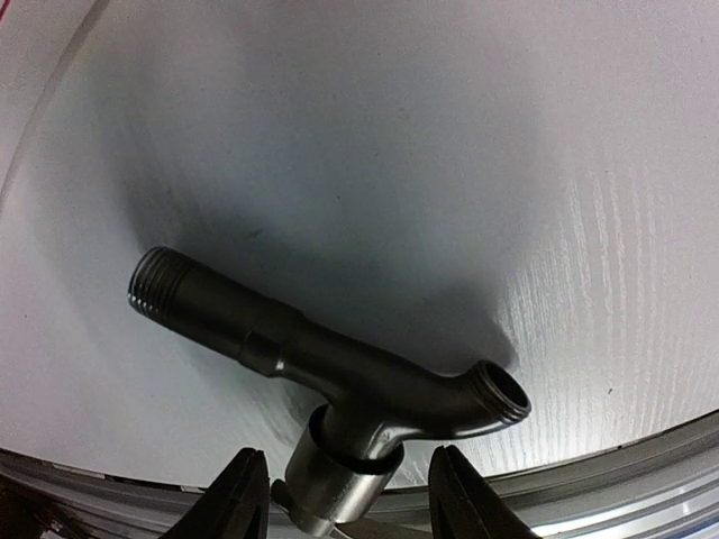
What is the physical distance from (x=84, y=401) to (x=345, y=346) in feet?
0.49

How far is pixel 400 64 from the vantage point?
0.07 meters

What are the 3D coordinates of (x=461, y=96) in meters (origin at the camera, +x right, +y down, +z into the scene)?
(0.023, -0.036, 0.073)

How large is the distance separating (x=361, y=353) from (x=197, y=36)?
87mm

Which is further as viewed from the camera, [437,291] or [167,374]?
[167,374]

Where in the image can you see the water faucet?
[337,365]

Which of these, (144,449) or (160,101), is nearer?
(160,101)

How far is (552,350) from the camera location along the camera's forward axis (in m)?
0.10

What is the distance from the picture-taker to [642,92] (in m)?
0.06

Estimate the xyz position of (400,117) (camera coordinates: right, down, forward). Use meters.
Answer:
(0.010, -0.032, 0.077)

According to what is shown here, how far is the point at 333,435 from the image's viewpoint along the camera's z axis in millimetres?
95

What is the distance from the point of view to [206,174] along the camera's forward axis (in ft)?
0.29

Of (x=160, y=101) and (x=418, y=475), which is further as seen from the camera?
(x=418, y=475)

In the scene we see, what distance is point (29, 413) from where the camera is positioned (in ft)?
0.59

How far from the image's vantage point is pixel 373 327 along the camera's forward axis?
10.2 cm

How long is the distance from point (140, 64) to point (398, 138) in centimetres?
6.8

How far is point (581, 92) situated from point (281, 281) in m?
0.09

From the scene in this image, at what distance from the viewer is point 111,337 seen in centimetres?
12.3
